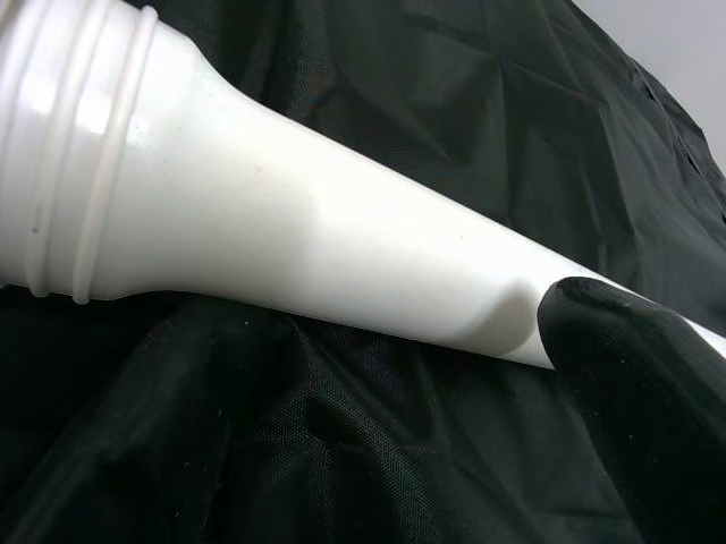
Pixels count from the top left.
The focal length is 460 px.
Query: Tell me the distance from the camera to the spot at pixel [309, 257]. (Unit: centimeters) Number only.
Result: 8.1
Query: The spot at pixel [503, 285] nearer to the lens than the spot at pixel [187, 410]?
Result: no
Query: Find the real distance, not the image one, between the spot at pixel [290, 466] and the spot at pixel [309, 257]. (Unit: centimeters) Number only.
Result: 4.3
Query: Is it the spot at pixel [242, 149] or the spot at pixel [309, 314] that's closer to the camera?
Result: spot at pixel [242, 149]
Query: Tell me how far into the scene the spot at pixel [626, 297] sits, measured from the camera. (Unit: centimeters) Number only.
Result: 8.0
